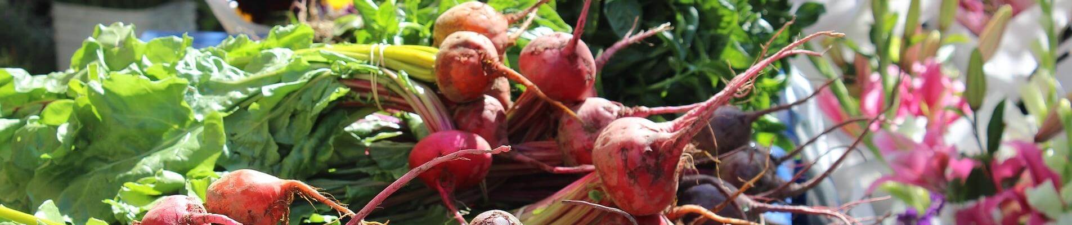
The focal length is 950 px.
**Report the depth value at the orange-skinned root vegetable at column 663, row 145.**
Approximately 698 mm.

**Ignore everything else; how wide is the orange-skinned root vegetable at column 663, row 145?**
Approximately 63 mm.

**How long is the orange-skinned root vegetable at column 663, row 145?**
Approximately 200 mm.

